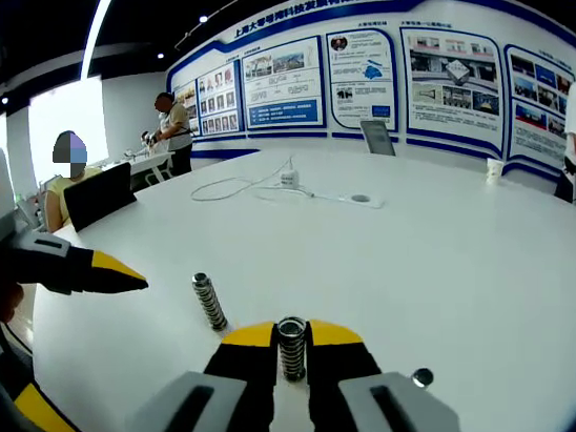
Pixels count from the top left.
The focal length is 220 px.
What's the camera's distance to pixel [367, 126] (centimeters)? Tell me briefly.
The camera sees pixel [367, 126] at a depth of 115 cm.
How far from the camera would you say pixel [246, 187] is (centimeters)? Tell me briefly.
From the lens, pixel [246, 187] is about 55 cm away.
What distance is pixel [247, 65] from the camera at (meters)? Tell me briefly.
The camera sees pixel [247, 65] at a depth of 2.39 m.
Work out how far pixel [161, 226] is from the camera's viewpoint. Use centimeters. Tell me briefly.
In this image, the depth of pixel [161, 226] is roughly 38 cm.
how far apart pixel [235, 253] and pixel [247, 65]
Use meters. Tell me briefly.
The real-world distance between pixel [235, 253] and pixel [247, 65] is approximately 2.96 m.
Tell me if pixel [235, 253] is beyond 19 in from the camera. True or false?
false
